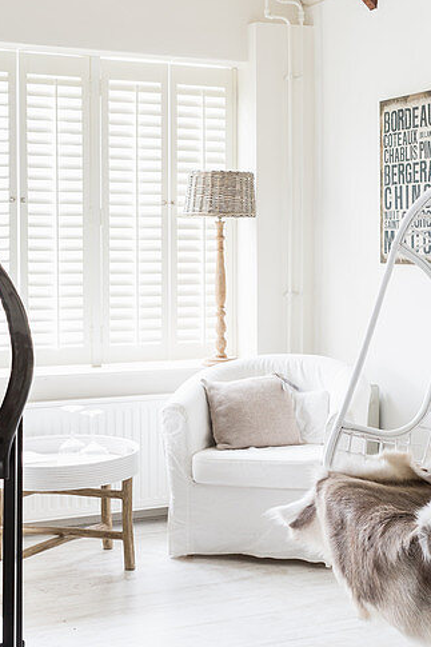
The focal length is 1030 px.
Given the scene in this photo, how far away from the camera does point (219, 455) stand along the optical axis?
14.4 feet

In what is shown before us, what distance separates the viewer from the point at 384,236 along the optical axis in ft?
16.1

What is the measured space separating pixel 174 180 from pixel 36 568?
2067 mm

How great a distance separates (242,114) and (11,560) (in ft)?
11.9

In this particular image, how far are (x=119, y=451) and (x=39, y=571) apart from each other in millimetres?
601

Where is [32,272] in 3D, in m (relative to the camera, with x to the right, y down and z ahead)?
(-0.90, -0.25, 5.07)

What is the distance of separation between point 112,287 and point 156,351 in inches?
16.6

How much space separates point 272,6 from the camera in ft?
17.6

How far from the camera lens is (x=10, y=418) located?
2.17 metres

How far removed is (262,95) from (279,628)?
277 cm

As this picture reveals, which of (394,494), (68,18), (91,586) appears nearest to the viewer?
(394,494)

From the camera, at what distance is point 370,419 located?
15.6 feet

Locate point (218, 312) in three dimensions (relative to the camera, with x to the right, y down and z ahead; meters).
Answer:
(0.02, -0.06, 5.24)

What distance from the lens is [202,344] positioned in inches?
217

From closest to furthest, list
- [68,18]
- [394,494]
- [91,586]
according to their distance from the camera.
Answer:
[394,494] < [91,586] < [68,18]

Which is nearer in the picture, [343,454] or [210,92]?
[343,454]

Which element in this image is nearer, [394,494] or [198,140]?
[394,494]

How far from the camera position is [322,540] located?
10.0 feet

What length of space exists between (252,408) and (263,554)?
0.62 m

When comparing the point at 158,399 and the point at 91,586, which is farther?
the point at 158,399

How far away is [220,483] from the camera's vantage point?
4.39 m

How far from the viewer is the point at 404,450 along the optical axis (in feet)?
12.8

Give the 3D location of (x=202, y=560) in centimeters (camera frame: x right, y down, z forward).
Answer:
(-5, 101, 446)
